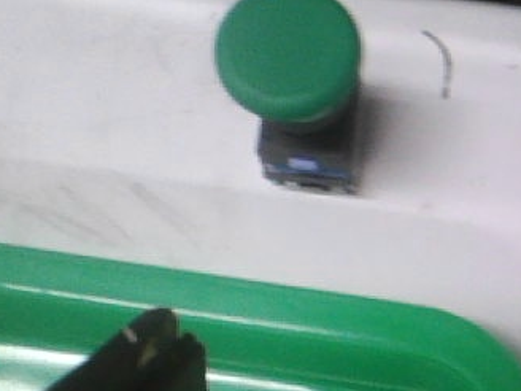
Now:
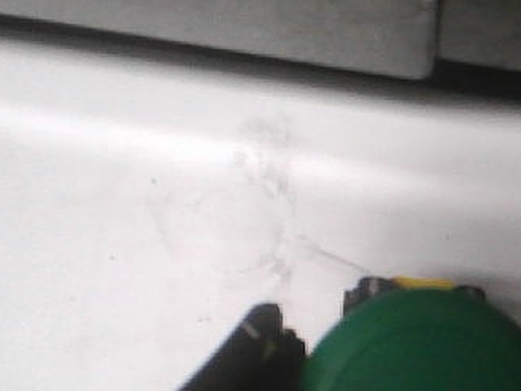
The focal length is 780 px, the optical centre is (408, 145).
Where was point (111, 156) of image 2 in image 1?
[126, 13]
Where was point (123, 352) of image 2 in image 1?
[131, 130]
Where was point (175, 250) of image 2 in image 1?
[168, 70]
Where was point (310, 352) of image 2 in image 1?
on the gripper
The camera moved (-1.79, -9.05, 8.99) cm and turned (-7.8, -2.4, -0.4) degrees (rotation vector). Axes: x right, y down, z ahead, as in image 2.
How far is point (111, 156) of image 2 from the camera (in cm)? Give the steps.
Match in image 1: (126, 13)
Lens distortion: small
Without the rotation = (126, 13) rotated by (7.8, 2.4, 0.4) degrees = (155, -99)
Parallax in y = -99 - 156 = -255 px
Pixels from centre = -99 - 145 = -244 px
Depth = (focal length * move down - pixels from centre * move ahead) / parallax = (780 * (-9.05) - (-244) * 8.99) / (-255) = (-7059 - (-2193.56)) / (-255) = -4865.44 / (-255) = 19.1 cm
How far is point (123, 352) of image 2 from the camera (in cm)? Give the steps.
Match in image 1: (131, 130)
Lens distortion: small
Without the rotation = (131, 130) rotated by (7.8, 2.4, 0.4) degrees = (165, 22)
Parallax in y = 22 - 352 = -330 px
Pixels from centre = 22 - 145 = -123 px
Depth = (focal length * move down - pixels from centre * move ahead) / parallax = (780 * (-9.05) - (-123) * 8.99) / (-330) = (-7059 - (-1105.77)) / (-330) = -5953.23 / (-330) = 18.0 cm
